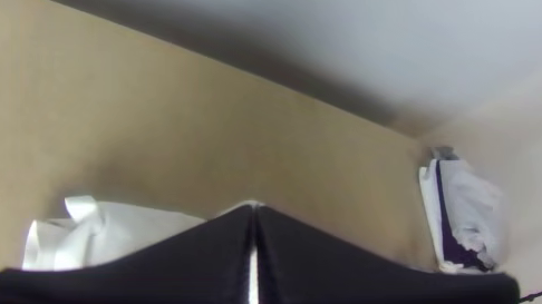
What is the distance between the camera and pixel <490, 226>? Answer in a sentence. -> From the viewpoint of this photo, pixel <490, 226> is 0.621 m away.
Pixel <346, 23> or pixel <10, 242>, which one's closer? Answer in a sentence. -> Weighing pixel <10, 242> against pixel <346, 23> for camera distance, the nearer is pixel <10, 242>.
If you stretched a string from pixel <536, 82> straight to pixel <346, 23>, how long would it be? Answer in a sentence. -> A straight line from pixel <536, 82> to pixel <346, 23> would be 0.789 m long.
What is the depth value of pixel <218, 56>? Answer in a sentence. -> From the lens, pixel <218, 56> is about 0.705 m away.
